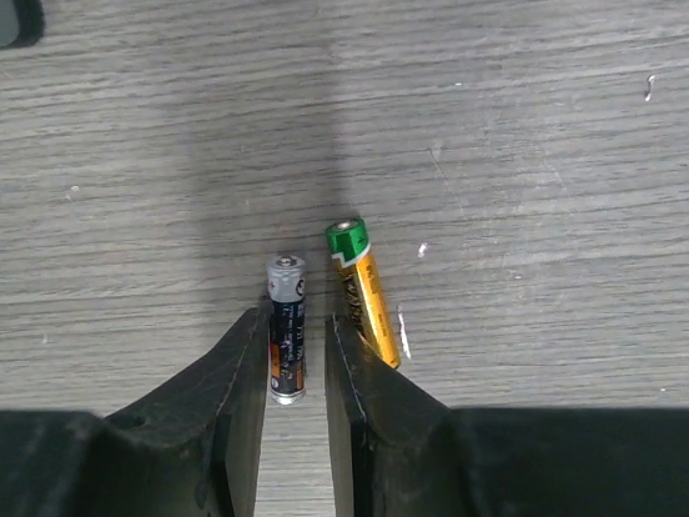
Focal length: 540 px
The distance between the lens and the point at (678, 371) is 15.7 cm.
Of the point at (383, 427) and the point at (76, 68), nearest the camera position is the point at (383, 427).
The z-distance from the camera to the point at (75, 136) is 13.3 cm.
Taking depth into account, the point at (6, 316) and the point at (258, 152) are 9.2 cm apart.
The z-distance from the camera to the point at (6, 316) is 15.2 cm.
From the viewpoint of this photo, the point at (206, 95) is 13.0 cm away.
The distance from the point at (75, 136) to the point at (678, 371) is 17.5 cm.
